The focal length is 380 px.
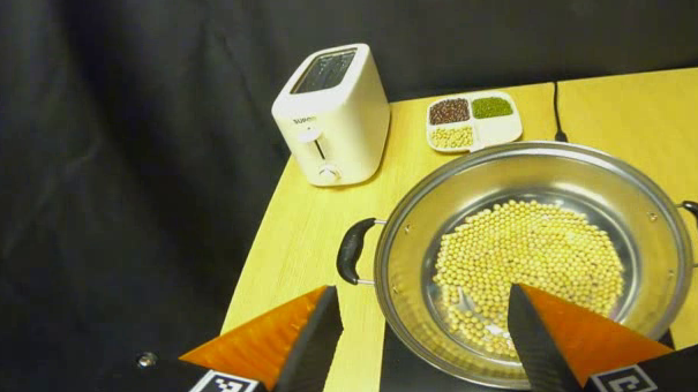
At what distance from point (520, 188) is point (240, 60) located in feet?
1.84

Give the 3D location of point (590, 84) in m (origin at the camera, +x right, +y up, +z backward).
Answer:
(0.438, 0.221, -0.540)

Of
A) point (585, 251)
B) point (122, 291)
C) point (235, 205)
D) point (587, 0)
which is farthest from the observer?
point (235, 205)

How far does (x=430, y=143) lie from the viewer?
54.5 centimetres

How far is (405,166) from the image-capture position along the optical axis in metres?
0.54

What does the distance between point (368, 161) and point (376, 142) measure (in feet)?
0.14

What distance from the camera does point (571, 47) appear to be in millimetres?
499

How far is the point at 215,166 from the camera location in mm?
702

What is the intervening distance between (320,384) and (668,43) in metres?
0.77

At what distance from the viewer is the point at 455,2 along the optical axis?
18.97 inches

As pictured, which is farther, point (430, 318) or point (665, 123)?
point (665, 123)

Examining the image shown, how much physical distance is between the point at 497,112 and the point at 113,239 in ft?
2.25

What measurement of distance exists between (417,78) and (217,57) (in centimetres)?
38.3

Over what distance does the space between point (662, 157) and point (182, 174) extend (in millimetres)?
799

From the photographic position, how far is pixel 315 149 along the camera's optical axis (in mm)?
495

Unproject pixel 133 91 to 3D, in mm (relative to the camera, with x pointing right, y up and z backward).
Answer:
(-373, 175, -525)

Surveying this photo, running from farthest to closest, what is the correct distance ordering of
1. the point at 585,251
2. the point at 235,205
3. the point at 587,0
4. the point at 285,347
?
the point at 235,205, the point at 587,0, the point at 585,251, the point at 285,347

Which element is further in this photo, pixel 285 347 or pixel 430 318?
pixel 430 318

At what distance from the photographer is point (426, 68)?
0.60 metres

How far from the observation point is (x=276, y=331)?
0.12m

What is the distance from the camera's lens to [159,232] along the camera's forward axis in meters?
0.61

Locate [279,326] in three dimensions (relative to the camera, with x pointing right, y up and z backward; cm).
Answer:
(-2.5, -5.1, -11.8)

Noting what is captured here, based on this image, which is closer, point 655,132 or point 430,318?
point 430,318
